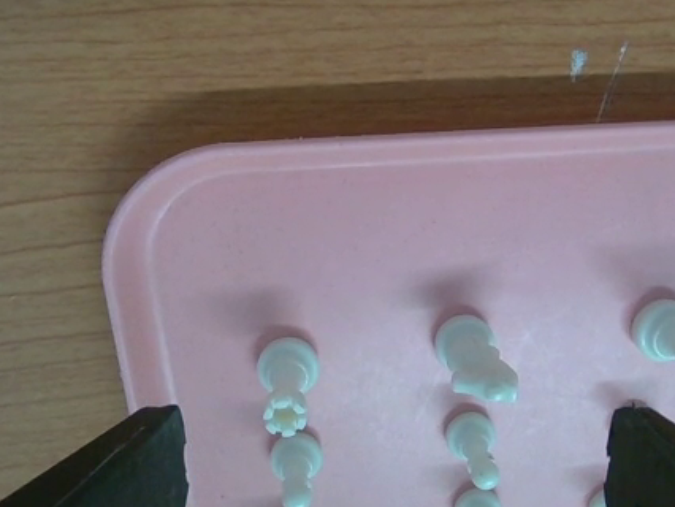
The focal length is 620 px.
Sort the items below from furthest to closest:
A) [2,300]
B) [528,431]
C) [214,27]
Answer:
[528,431] > [2,300] > [214,27]

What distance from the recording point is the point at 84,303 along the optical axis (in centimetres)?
18.0

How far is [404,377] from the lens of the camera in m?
0.190

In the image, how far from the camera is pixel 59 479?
0.073 metres

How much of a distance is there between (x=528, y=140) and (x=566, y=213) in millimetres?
30

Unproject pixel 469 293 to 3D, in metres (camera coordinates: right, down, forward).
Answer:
(0.039, 0.012, 0.180)

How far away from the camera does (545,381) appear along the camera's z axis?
19.3 centimetres

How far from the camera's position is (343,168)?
0.165 metres

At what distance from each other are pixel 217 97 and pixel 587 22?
0.099 metres

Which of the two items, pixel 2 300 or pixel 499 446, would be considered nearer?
pixel 2 300

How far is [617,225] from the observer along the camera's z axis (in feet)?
0.573

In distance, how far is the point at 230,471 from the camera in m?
0.199

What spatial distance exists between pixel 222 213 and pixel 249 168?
0.58 inches

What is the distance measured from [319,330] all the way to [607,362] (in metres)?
0.092

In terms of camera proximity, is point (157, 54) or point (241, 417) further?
point (241, 417)

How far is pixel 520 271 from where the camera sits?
0.586 feet

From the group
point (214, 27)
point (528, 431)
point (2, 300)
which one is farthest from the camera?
point (528, 431)

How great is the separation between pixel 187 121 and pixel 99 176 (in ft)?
0.091

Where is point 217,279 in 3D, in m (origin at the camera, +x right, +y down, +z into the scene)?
(-0.033, 0.007, 0.175)

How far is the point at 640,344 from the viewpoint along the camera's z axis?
185mm

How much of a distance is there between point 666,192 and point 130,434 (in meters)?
0.156

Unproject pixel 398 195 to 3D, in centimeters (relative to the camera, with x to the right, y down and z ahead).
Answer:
(1.7, -1.6, 16.8)
